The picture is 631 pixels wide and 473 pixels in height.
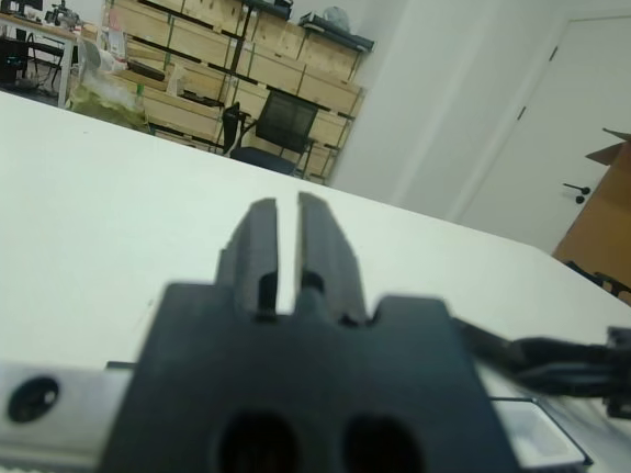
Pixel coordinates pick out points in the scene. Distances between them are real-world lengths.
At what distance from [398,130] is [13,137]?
2.72 m

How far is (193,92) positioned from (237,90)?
1.286 ft

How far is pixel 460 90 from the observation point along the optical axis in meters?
2.56

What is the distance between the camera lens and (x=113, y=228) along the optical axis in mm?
271

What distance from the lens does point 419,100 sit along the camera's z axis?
265.2cm

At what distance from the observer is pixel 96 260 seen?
0.23 meters

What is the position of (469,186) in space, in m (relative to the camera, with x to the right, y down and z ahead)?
(1.242, -0.412, 2.743)

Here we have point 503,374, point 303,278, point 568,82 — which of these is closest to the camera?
point 303,278

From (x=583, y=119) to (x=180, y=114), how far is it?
2915 millimetres

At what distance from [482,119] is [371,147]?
0.86 meters

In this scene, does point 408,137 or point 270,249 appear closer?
point 270,249

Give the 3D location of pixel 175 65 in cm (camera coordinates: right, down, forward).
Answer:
(-120.0, -146.9, 264.7)

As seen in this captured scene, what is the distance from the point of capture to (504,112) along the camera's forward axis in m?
2.61

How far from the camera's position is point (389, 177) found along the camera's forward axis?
279.7cm

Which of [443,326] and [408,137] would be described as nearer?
[443,326]

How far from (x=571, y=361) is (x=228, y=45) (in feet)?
10.19

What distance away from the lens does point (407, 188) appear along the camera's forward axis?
274.1cm

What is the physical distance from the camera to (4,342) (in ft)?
0.47

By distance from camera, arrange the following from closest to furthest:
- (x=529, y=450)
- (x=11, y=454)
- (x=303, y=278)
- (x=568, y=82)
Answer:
(x=11, y=454) < (x=303, y=278) < (x=529, y=450) < (x=568, y=82)

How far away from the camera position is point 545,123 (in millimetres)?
2368

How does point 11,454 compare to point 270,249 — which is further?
point 270,249

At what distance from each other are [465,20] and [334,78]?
1.04 meters

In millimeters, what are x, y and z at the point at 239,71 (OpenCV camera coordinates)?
(-658, -1435, 2743)
